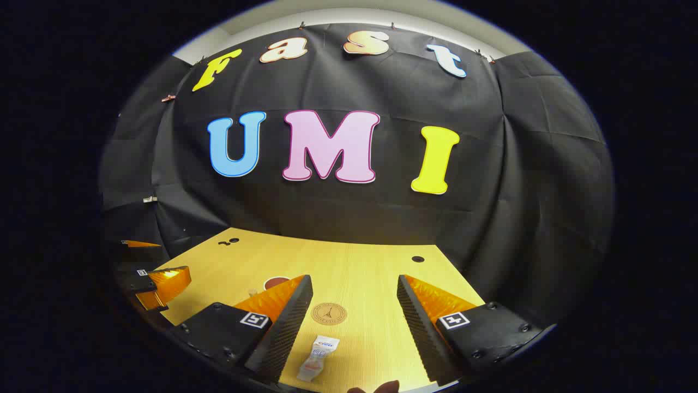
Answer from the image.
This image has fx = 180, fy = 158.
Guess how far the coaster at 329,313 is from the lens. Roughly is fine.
356 millimetres
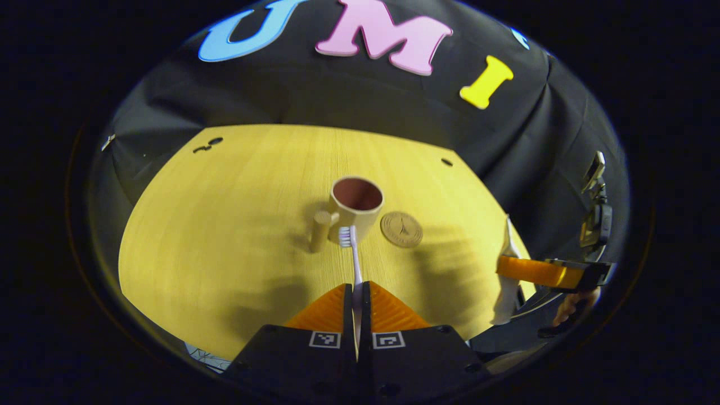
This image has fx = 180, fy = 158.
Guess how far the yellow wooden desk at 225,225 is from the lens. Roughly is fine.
255 millimetres
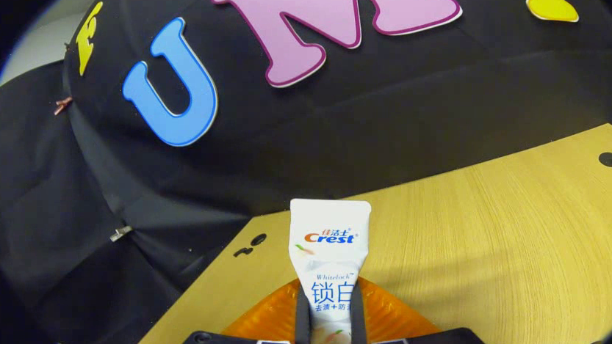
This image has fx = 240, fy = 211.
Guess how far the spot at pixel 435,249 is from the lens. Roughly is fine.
289 millimetres
